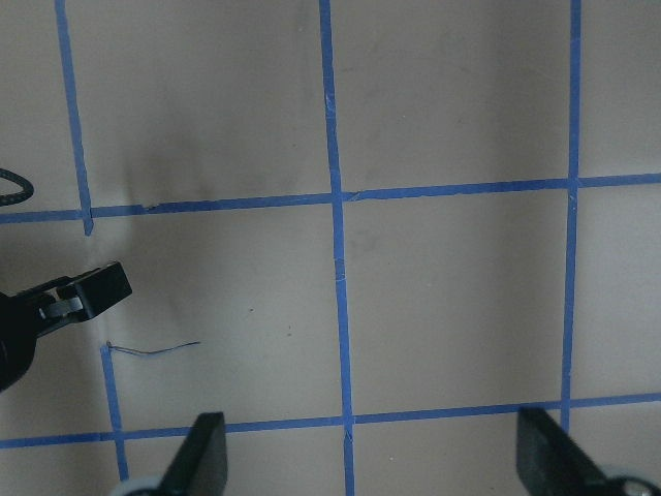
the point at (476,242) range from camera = 491 millimetres
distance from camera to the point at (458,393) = 519 millimetres
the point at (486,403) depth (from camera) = 522 millimetres
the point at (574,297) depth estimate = 505 millimetres
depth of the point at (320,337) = 503 millimetres
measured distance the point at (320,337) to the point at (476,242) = 188 millimetres
